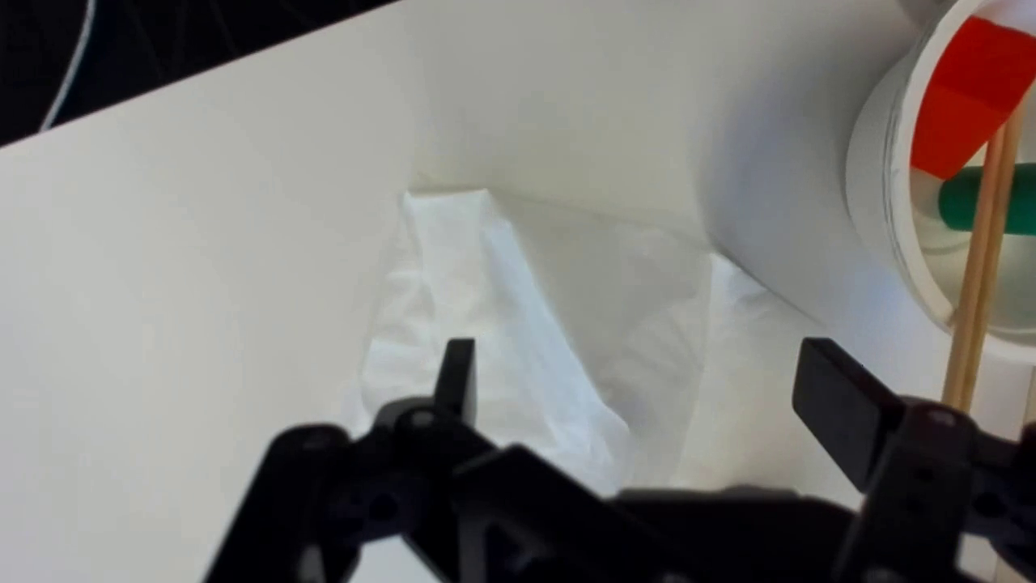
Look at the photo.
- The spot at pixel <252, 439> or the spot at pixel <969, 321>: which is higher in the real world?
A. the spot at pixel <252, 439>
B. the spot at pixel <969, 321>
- B. the spot at pixel <969, 321>
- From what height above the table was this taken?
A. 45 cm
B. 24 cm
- B. 24 cm
